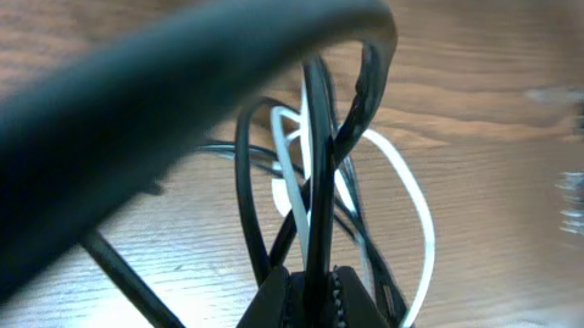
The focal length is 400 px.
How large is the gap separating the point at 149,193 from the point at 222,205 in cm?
4.7

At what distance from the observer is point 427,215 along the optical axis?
0.33m

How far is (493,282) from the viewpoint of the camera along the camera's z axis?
353 mm

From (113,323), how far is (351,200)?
0.18m

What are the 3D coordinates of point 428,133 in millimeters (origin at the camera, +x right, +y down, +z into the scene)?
(114, -26, 325)

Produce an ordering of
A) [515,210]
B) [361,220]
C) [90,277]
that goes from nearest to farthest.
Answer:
[90,277] → [361,220] → [515,210]

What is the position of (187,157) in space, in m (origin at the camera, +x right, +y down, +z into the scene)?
(-0.066, -0.004, 0.253)

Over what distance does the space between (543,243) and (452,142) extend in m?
0.15

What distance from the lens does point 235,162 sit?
26.8 centimetres

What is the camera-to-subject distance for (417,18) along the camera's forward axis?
1.046 feet

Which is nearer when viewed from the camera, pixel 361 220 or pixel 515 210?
pixel 361 220

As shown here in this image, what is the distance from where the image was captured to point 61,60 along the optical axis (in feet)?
0.77

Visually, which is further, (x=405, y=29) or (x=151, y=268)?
(x=405, y=29)

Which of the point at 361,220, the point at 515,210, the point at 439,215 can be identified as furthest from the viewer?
the point at 515,210

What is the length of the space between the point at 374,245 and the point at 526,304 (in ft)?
0.60

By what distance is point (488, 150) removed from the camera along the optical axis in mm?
348

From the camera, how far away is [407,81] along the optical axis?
317mm

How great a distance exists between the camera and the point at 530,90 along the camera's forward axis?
14.36 inches

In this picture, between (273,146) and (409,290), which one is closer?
(273,146)

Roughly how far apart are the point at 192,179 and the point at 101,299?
8.8 cm

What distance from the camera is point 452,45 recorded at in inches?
13.06

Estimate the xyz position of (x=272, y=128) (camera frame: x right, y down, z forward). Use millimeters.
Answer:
(-13, -25, 278)

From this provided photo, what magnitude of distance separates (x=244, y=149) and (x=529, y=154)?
0.28 metres
